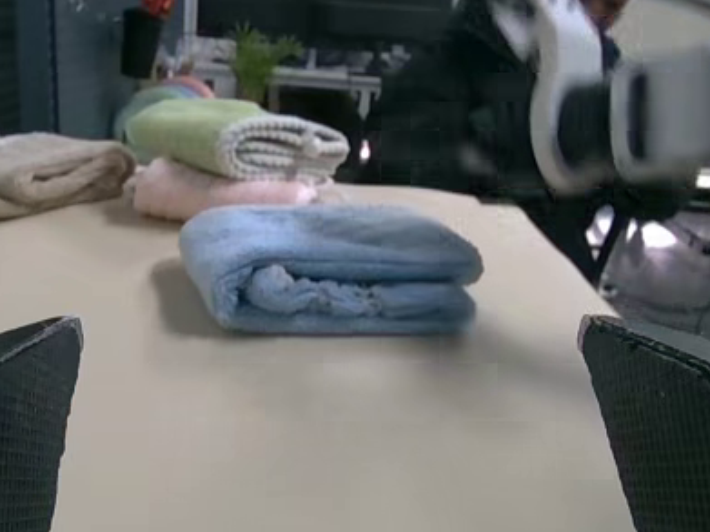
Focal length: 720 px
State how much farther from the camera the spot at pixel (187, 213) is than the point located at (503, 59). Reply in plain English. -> About 17.2 centimeters.
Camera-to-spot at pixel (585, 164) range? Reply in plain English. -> About 34.0 centimeters.
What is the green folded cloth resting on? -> A pink folded cloth
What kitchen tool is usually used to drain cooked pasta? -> A colander
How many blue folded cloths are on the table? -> There is one blue folded cloth.
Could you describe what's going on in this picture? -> Several folded, soft-looking cloths in different colours lie on a pale tabletop, with a blue one in front. Dark gripper fingers show at the left and right edges, and a blurry white and black shape, perhaps a robot arm, is at the upper right. A green plant and other furniture can be seen in the background.
